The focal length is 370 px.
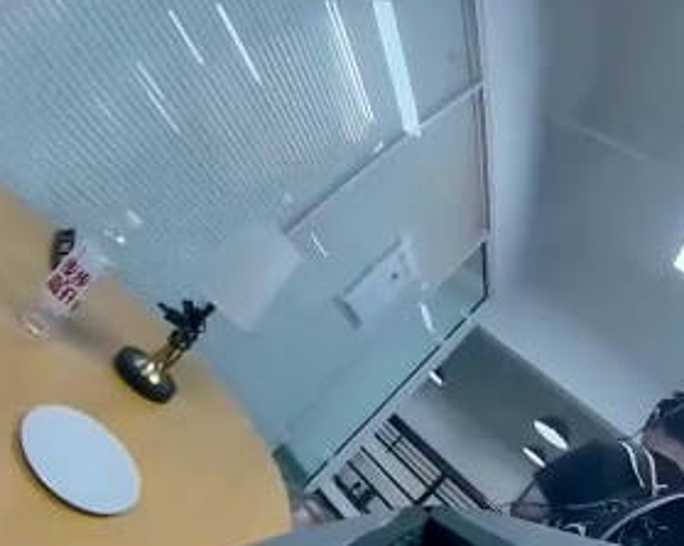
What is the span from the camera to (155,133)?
0.982 meters

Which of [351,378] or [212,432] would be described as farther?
[351,378]

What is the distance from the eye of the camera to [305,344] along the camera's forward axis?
1807 millimetres

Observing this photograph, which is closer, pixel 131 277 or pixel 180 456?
pixel 180 456

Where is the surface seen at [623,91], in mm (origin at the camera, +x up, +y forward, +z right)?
(1040, 1556, 1448)

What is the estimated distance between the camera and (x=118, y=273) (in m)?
1.065

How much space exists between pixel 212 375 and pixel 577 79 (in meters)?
2.300

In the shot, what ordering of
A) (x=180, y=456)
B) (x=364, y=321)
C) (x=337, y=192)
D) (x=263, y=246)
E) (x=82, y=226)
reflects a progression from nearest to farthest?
1. (x=180, y=456)
2. (x=263, y=246)
3. (x=82, y=226)
4. (x=337, y=192)
5. (x=364, y=321)

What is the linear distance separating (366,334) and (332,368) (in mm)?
275

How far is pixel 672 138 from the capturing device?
144.9 centimetres

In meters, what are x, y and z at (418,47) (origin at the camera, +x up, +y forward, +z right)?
(0.874, 1.315, 0.258)

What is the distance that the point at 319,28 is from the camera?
1.084 m

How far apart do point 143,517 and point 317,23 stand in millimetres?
1267

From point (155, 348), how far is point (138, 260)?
38.0cm

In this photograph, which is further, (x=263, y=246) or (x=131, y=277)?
(x=131, y=277)

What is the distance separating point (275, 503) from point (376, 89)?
132.9cm

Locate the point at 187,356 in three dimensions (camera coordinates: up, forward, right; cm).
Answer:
(-21.8, 99.3, -42.6)

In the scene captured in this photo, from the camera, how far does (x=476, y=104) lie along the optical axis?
1.657 metres

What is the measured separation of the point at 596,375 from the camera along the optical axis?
2442 millimetres

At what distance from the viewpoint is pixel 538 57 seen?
5.631 ft

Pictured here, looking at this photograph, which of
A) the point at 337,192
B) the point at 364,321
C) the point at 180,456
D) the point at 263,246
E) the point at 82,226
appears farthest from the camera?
the point at 364,321

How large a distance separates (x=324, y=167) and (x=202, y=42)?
59.0 centimetres

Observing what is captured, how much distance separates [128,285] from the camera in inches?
43.14
